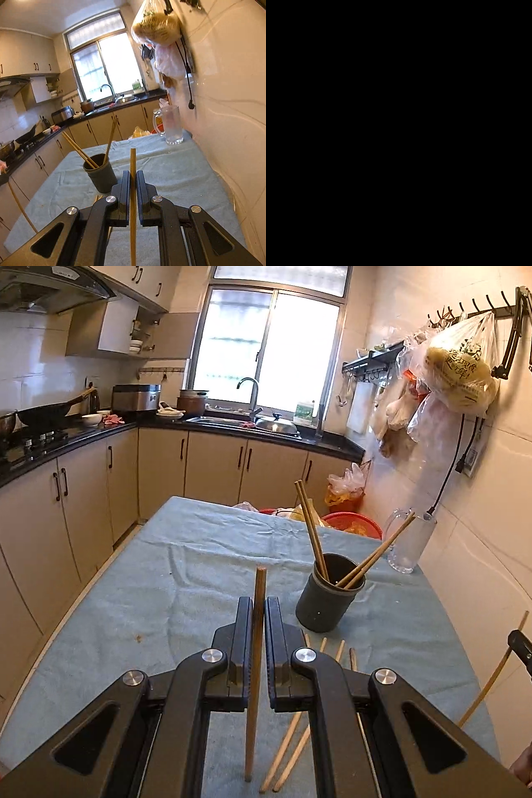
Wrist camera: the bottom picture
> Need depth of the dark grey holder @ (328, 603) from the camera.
13.6in.
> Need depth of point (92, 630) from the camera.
11.0in.
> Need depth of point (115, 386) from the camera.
50.0in.
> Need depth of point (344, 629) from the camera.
15.6in.
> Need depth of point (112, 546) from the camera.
56.3in.
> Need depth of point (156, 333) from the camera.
59.1in.
